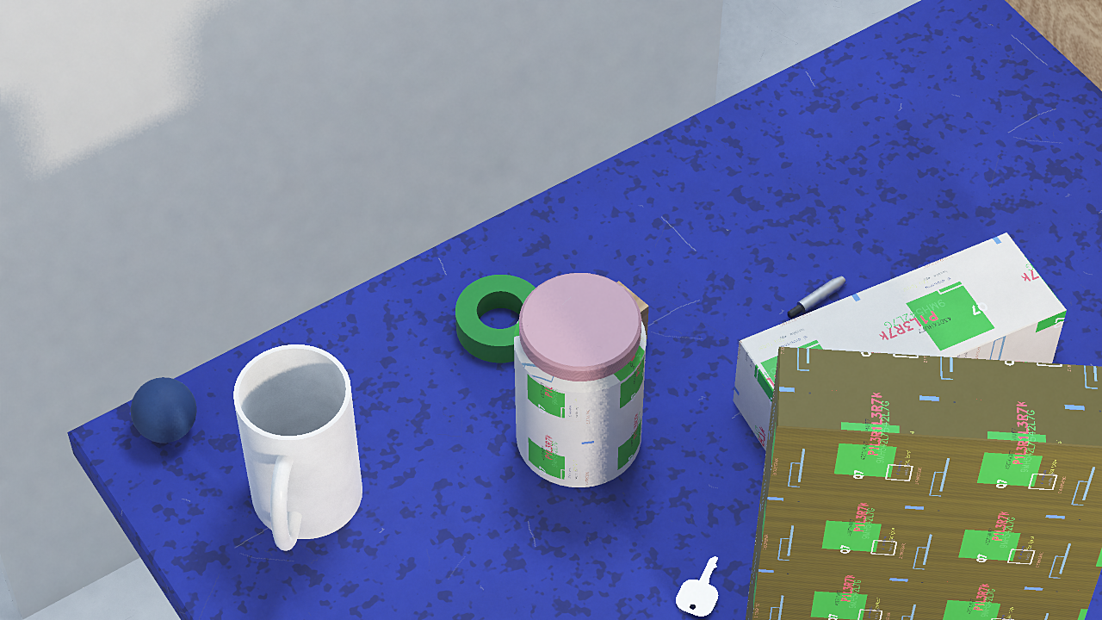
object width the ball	0.04 m
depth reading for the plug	1.68 m
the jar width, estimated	0.08 m
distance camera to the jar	1.50 m
